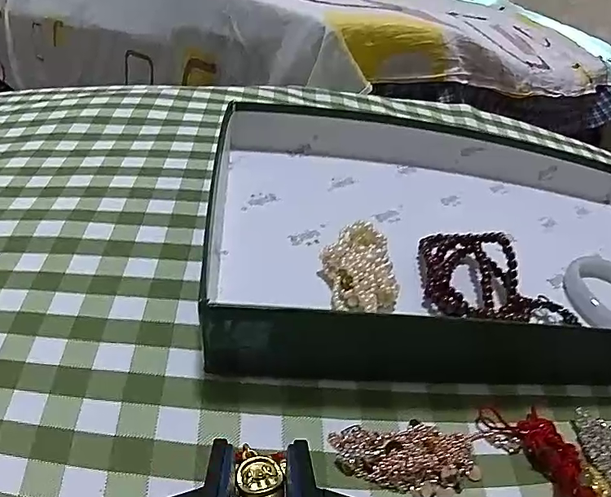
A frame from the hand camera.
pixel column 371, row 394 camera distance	18.5 cm
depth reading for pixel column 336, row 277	22.8 cm
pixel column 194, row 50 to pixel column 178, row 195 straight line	48.9 cm
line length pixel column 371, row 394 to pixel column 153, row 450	8.4 cm
